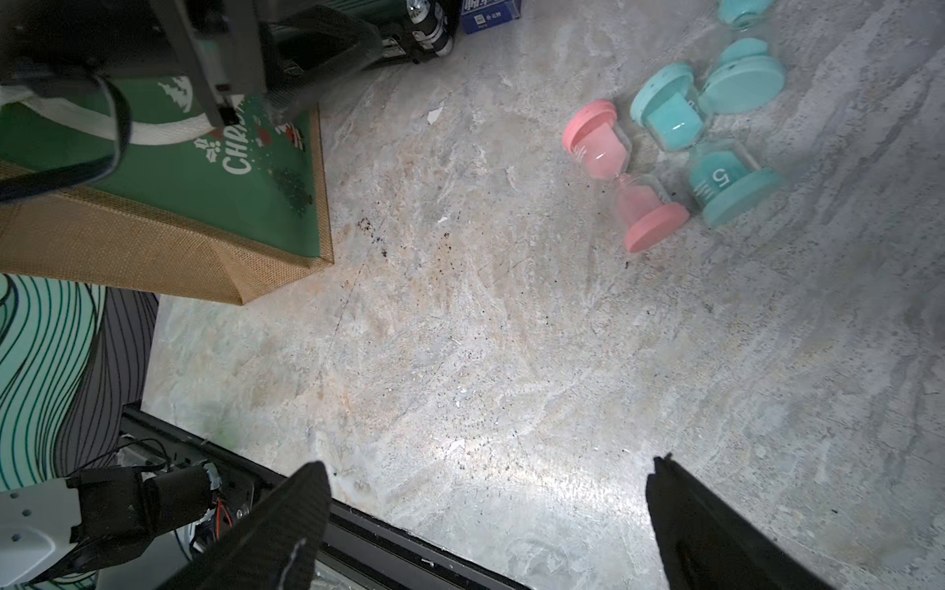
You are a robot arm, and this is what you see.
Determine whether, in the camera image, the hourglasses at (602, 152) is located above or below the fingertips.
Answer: above
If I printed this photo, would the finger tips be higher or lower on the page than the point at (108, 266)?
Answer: lower
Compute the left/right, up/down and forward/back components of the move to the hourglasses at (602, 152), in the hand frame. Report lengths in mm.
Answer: 89 millimetres to the right, 64 millimetres up and 204 millimetres forward
